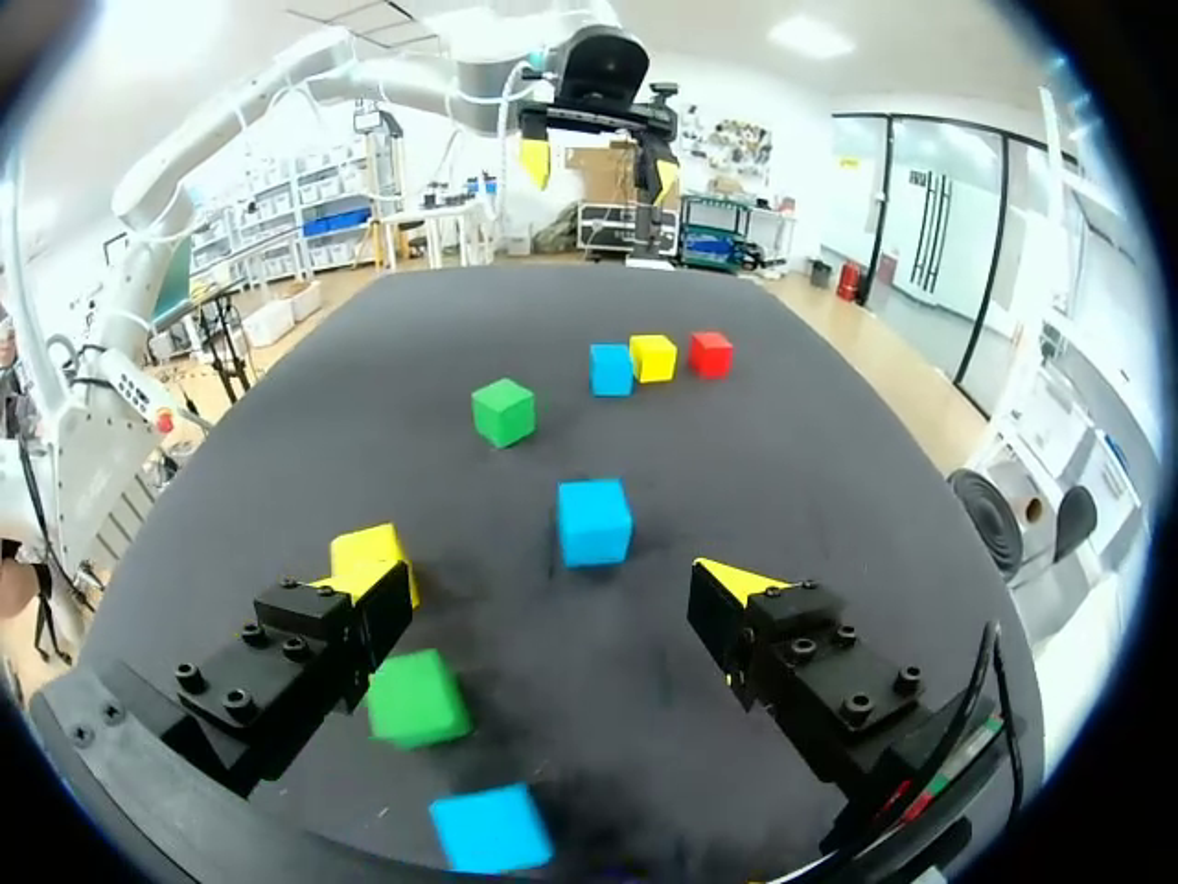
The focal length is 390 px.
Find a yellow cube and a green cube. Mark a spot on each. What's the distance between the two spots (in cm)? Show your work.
Yellow cube: pixel (652, 350), depth ≈ 30.7 cm
Green cube: pixel (505, 406), depth ≈ 23.9 cm
Difference in the image plane ≈ 11.9 cm
Depth difference = 30.7 − 23.9 = 6.8 cm
Straight-line distance = √(difference in the image plane² + depth difference²) = √(11.9² + 6.8²) = 13.7 cm
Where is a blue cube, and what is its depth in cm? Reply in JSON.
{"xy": [595, 520], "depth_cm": 17.1}
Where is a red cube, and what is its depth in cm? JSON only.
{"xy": [709, 358], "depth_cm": 31.9}
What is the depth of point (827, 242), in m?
3.685
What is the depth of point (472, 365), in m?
0.339
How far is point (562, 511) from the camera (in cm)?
17.7
